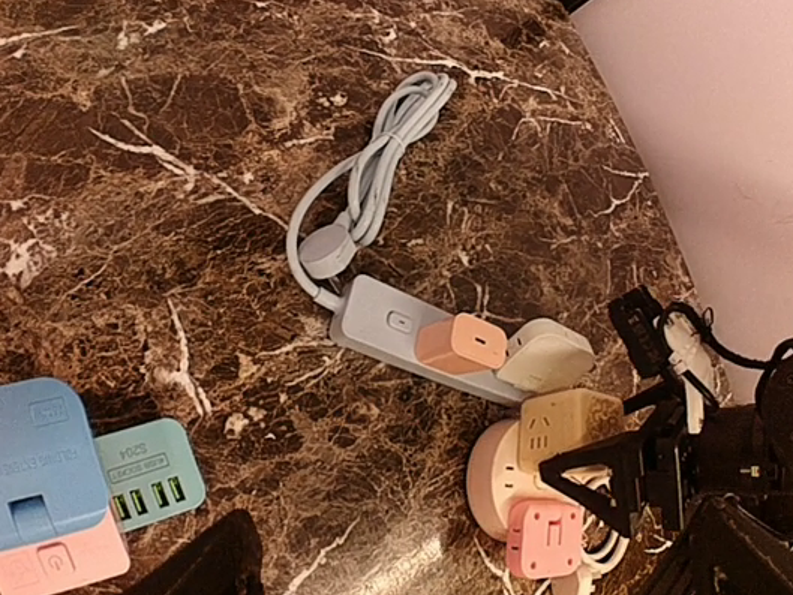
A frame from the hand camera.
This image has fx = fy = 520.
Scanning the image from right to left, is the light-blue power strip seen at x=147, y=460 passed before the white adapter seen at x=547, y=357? no
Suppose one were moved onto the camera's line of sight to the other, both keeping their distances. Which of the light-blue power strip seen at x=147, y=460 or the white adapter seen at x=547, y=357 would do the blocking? the light-blue power strip
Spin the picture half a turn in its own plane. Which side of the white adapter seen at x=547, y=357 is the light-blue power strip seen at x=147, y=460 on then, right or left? right
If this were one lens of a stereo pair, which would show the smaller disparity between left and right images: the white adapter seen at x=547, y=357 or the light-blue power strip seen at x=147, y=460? the white adapter
